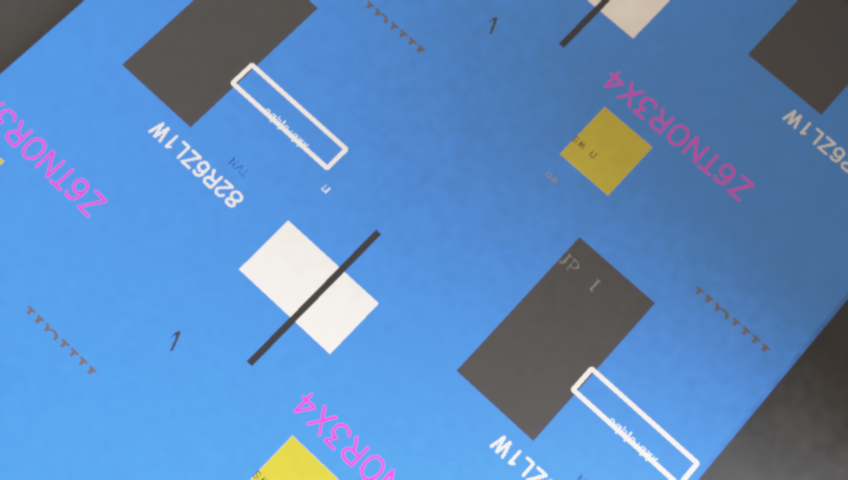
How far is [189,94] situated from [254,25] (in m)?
0.020

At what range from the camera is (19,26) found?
0.843ft

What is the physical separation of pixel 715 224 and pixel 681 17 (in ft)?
0.151

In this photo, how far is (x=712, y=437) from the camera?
227 millimetres

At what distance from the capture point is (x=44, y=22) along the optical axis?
257 mm

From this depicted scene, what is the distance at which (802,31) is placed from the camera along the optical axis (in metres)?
0.251

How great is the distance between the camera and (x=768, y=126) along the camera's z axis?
0.804ft

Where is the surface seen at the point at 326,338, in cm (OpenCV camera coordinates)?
(-1.9, 1.9, 22.8)

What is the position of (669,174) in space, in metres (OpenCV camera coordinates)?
(0.050, -0.013, 0.241)

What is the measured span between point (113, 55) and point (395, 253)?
7.1cm

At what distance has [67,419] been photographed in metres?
0.221

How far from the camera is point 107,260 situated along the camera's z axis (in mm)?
229

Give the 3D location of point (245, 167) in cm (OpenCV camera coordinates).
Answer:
(-3.6, -1.4, 23.6)

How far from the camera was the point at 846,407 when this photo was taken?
24.4 cm

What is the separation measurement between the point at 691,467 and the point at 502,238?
57 millimetres

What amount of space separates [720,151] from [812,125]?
0.068 feet

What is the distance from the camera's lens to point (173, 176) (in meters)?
0.235

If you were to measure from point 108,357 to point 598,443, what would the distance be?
0.310ft
